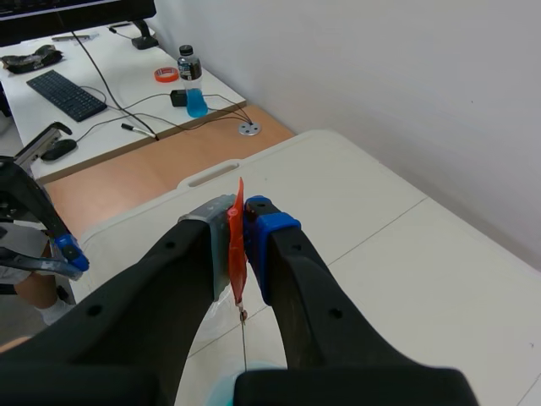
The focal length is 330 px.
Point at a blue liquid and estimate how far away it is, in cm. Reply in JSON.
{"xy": [196, 107], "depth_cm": 111.1}
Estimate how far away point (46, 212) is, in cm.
24.6
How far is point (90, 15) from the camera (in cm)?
117.5
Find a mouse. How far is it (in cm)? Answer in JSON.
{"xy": [61, 147], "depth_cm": 96.9}
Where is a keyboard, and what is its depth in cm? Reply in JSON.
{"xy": [76, 101], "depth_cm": 115.0}
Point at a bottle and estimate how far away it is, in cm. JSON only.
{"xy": [190, 69], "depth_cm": 99.3}
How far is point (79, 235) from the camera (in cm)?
78.7
